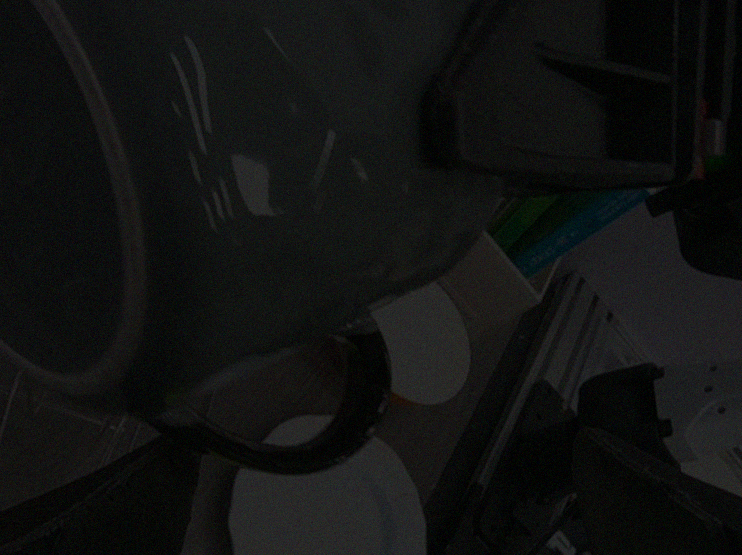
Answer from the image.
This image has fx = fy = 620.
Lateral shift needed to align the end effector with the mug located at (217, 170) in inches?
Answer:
left by 0.8
